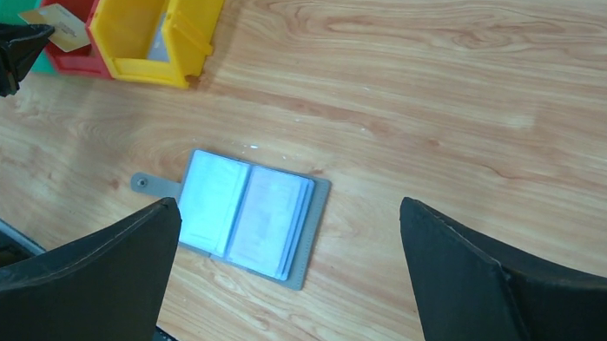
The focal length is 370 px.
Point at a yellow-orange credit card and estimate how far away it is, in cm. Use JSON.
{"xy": [69, 37], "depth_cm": 47.1}
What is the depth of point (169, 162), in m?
0.433
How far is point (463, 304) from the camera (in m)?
0.094
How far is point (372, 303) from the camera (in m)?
0.307
